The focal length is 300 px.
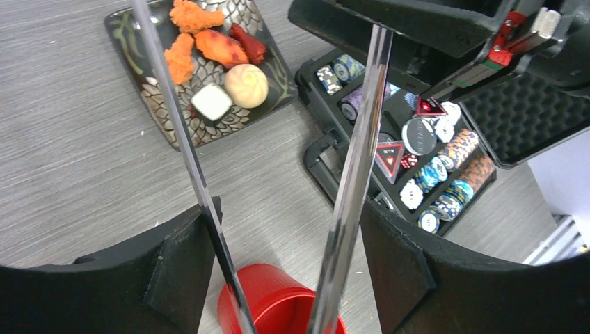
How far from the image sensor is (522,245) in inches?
22.93

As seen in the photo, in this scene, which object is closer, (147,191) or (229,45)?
(147,191)

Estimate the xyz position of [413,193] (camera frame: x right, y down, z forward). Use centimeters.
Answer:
(17.7, 3.6, 44.6)

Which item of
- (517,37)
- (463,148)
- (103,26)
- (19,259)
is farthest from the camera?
(463,148)

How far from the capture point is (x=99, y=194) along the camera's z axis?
353mm

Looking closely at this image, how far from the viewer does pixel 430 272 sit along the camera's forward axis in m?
0.075

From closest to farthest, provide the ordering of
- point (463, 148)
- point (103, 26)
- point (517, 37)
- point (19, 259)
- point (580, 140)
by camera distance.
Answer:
point (517, 37) < point (19, 259) < point (103, 26) < point (463, 148) < point (580, 140)

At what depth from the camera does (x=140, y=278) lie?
7.4 centimetres

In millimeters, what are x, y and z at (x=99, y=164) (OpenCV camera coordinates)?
(-234, -5, 357)

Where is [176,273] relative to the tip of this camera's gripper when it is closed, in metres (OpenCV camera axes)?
(-0.036, 0.016, -0.053)

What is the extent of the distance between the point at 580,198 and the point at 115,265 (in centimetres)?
83.7

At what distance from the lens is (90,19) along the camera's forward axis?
1.222 ft

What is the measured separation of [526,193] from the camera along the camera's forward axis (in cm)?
60.4

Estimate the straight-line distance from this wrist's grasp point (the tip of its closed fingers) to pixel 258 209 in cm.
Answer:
27.3

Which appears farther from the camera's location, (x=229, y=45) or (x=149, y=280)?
(x=229, y=45)

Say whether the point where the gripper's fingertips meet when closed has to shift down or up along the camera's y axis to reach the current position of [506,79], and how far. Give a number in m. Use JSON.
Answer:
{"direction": "up", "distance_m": 0.053}

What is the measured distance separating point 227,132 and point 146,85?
0.113m

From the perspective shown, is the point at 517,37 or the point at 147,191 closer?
the point at 517,37

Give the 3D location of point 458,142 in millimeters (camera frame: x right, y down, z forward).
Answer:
(260, -41, 473)

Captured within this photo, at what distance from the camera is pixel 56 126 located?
0.347 metres

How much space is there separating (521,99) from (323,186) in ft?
1.210

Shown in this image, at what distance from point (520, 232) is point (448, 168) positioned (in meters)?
0.263

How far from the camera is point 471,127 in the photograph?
50.5 cm

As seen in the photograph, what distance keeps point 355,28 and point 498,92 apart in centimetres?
47.9

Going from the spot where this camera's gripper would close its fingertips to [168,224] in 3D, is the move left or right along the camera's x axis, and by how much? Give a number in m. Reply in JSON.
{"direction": "left", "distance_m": 0.043}

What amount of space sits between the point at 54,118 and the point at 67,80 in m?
0.049

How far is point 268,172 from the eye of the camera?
1.401 ft
